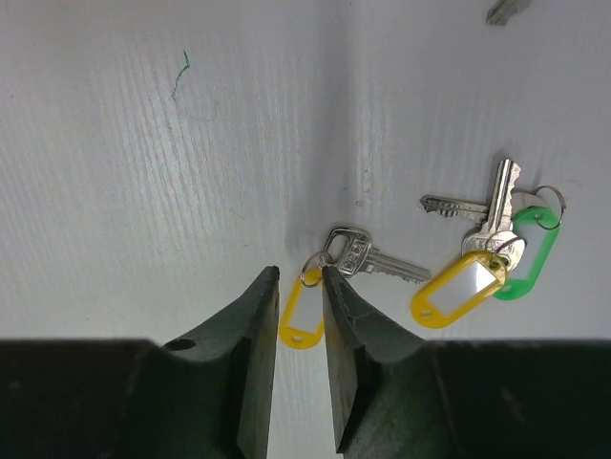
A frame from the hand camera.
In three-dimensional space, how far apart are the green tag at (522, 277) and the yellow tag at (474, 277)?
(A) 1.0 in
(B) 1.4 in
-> A
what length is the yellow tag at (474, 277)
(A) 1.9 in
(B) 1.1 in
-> A
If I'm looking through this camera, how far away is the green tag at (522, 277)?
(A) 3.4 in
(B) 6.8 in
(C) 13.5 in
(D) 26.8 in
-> B
